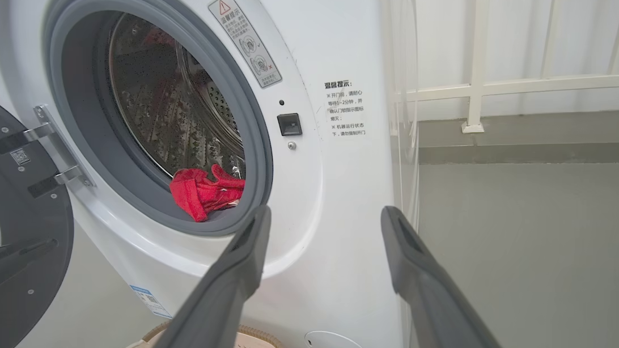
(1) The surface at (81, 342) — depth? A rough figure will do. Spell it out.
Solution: six hundred thirty-one millimetres
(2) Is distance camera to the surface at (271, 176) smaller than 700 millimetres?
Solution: yep
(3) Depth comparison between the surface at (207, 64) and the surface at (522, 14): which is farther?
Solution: the surface at (522, 14)
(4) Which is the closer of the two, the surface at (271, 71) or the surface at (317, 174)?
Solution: the surface at (271, 71)
